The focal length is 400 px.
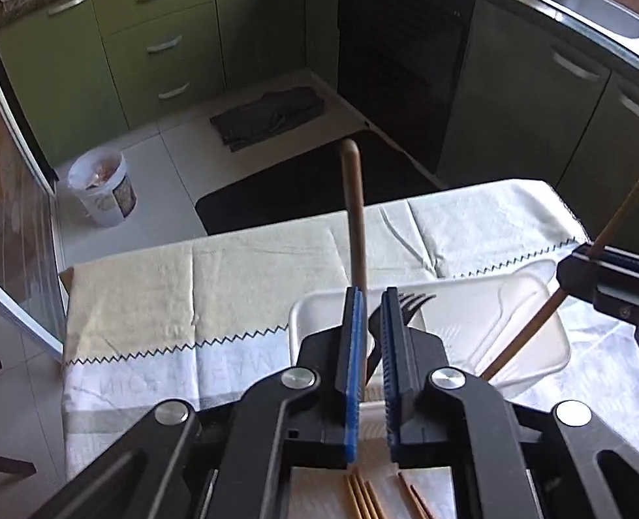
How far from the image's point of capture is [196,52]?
1.430 metres

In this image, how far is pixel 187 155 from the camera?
1.567 m

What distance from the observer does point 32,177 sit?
1.240 metres

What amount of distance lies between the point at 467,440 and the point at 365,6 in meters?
1.419

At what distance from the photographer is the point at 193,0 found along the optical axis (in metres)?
1.240

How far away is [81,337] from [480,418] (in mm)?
407

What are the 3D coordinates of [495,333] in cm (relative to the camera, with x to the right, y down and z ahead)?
(10.4, 4.7, 22.3)

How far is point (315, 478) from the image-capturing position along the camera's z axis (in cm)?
29.5

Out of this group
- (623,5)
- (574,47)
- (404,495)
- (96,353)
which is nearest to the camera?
(404,495)

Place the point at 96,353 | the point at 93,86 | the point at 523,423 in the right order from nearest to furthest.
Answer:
the point at 523,423 → the point at 96,353 → the point at 93,86

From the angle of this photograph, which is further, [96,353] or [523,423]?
[96,353]

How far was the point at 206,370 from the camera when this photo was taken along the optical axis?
34.9 cm

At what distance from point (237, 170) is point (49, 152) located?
85.4 centimetres

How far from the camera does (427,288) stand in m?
0.214

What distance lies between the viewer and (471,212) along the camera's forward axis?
44.2cm

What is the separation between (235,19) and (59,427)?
1602 millimetres

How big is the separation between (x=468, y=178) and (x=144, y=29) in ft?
4.263

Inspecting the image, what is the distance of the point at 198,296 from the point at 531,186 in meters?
0.423

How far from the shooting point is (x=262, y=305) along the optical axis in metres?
0.386

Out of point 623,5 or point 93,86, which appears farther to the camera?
point 93,86

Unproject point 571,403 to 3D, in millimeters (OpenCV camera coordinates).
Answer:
(50, 32, 68)

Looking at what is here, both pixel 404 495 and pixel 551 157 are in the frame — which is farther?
pixel 551 157

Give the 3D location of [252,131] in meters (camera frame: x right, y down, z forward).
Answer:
(-0.289, -0.529, 1.619)
